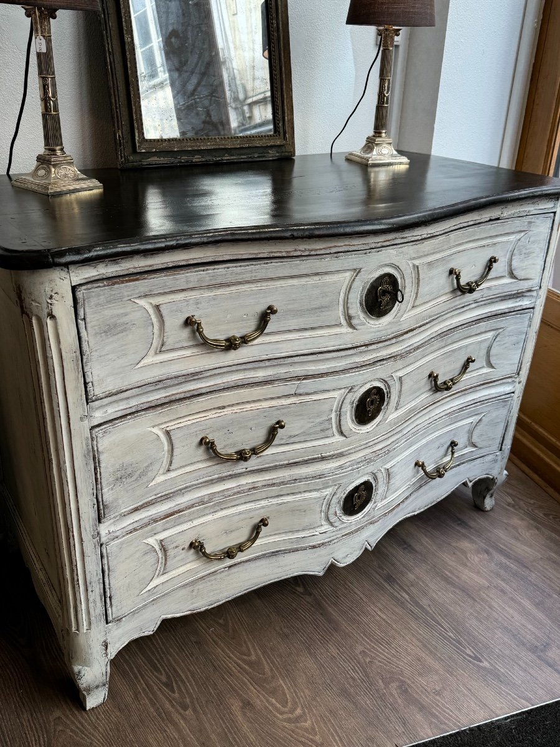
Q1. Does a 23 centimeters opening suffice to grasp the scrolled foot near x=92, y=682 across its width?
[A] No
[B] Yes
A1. [B] Yes

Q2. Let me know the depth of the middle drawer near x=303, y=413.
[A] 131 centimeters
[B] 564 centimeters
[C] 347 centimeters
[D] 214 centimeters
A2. [D] 214 centimeters

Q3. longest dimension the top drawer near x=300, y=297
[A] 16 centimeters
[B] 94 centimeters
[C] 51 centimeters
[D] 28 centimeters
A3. [B] 94 centimeters

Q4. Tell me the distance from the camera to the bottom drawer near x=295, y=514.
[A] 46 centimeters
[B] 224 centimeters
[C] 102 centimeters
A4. [B] 224 centimeters

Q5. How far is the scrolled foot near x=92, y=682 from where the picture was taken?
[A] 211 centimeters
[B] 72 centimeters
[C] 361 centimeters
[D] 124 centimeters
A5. [A] 211 centimeters

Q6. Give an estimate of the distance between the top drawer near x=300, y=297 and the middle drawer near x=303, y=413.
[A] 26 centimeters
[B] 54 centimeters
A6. [A] 26 centimeters

